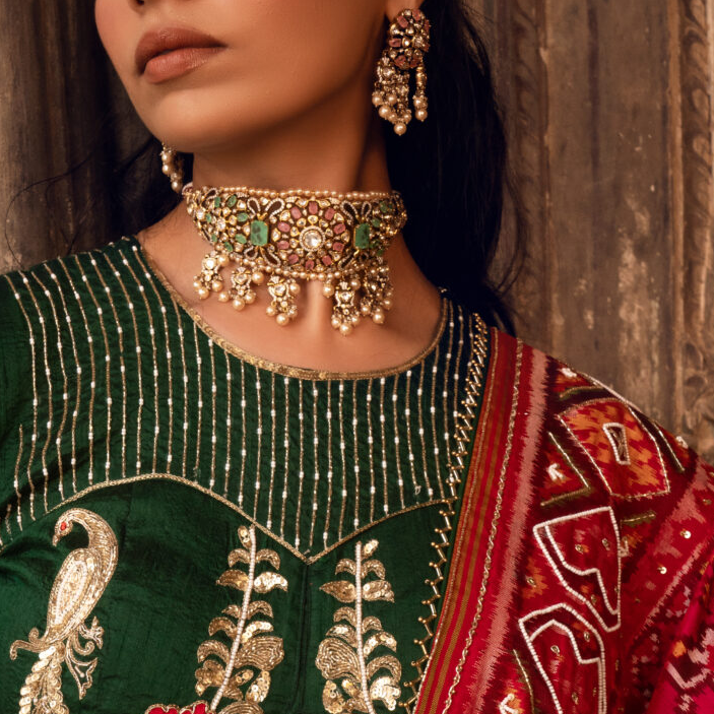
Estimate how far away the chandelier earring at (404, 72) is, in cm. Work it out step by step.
Opposite edges: (406, 10), (401, 136)
True size: about 6.3 cm
Size in the image = sqrt((406 - 401)^2 + (136 - 10)^2) = 126 px
Focal length: about 1730 px
Depth = focal length * true size / size in the image = 1730 * 6.3 / 126 = 86.5 cm
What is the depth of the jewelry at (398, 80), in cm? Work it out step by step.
Opposite edges: (404, 10), (399, 135)
True size: about 6.2 cm
Size in the image = sqrt((404 - 399)^2 + (135 - 10)^2) = 125 px
Depth = focal length * true size / size in the image = 1730 * 6.2 / 125 = 85.8 cm
